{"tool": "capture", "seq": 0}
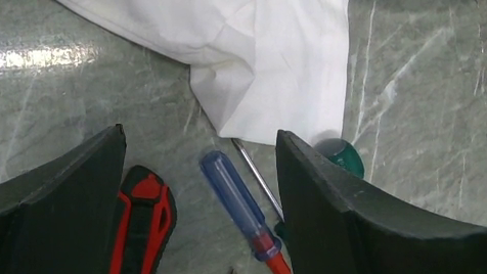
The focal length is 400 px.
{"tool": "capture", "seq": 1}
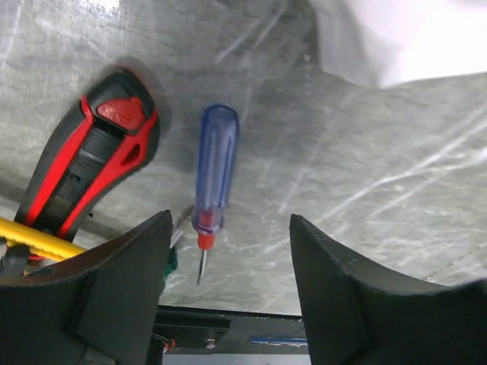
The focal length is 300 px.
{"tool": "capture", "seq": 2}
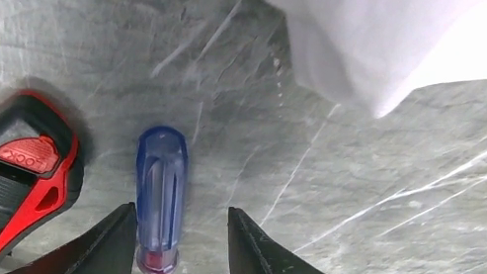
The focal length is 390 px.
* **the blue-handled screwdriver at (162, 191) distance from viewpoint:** 5.7 inches.
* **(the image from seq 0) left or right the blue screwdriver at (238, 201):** Right.
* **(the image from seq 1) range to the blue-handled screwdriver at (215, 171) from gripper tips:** 1.0 inches.
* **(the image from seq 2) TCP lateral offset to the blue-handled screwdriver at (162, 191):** 0.3 inches to the left.
